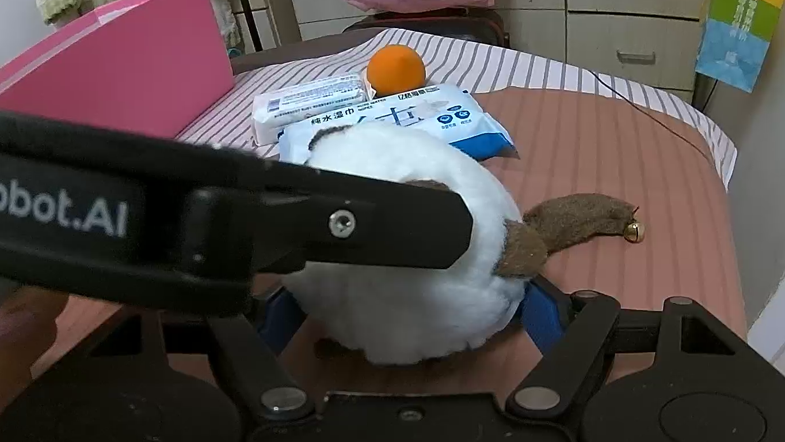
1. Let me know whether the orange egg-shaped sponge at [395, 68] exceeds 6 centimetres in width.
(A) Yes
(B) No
B
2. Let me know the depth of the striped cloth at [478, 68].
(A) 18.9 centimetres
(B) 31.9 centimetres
B
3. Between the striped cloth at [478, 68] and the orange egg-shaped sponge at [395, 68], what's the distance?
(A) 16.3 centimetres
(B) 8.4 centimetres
B
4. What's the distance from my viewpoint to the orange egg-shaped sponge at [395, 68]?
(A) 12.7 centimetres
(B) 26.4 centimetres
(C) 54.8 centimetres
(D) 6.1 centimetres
B
